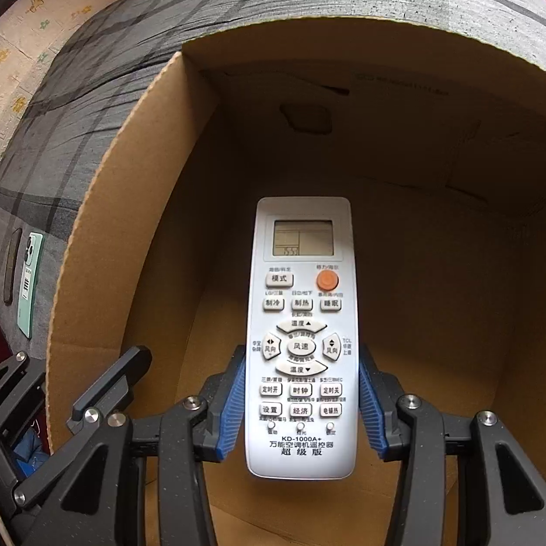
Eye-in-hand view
Tell me how wide the white rectangular remote control is. [mm] -> 45 mm
